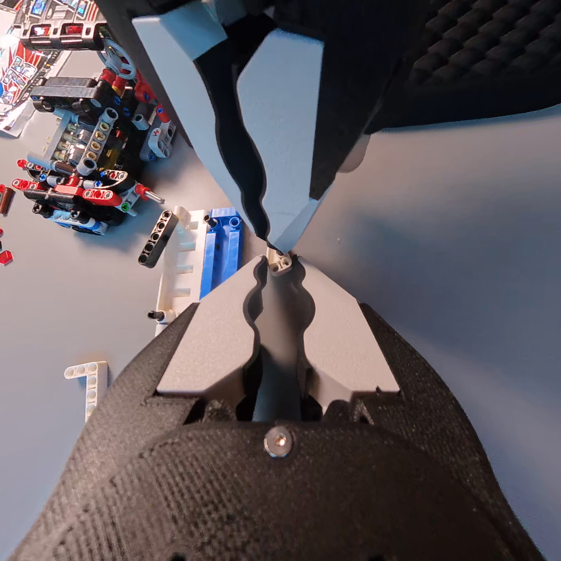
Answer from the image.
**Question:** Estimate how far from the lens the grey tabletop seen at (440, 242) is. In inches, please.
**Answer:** Close to 5.7 in.

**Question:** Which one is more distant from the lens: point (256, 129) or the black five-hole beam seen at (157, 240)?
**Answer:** The black five-hole beam seen at (157, 240) is more distant.

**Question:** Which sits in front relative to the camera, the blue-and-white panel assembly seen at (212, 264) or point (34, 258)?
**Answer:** It looks like the blue-and-white panel assembly seen at (212, 264) is nearer.

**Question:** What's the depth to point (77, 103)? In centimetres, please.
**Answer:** It's about 14.6 cm away.

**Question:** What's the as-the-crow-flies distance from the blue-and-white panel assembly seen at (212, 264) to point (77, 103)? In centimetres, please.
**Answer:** Roughly 12.8 cm.

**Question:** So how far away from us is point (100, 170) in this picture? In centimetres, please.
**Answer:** Maybe 16.5 cm.

